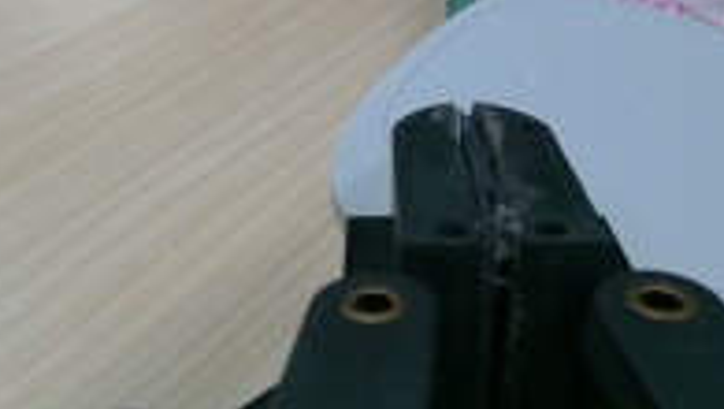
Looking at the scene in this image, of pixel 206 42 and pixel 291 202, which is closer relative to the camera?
pixel 291 202

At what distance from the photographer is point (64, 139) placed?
0.306 meters

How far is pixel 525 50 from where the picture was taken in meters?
0.155

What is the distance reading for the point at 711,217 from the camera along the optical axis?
11.4 cm

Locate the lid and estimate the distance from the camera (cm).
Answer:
(673,131), 12.9 cm

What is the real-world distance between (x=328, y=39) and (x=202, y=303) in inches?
6.01

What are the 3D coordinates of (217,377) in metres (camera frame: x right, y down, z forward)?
(-0.040, 0.047, 0.232)

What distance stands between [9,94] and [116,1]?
0.079 m

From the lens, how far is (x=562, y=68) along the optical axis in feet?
0.486

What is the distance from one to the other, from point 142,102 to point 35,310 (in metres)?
0.103

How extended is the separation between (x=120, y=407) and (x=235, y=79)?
0.151 m

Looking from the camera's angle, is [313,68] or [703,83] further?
[313,68]

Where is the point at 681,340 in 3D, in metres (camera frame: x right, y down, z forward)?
(0.026, 0.011, 0.065)

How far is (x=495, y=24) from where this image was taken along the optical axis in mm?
161

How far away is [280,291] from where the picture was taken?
25.3cm

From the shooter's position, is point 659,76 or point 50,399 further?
point 50,399

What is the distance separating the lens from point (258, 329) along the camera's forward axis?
0.243 m

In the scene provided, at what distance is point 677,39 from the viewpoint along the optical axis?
6.01 inches
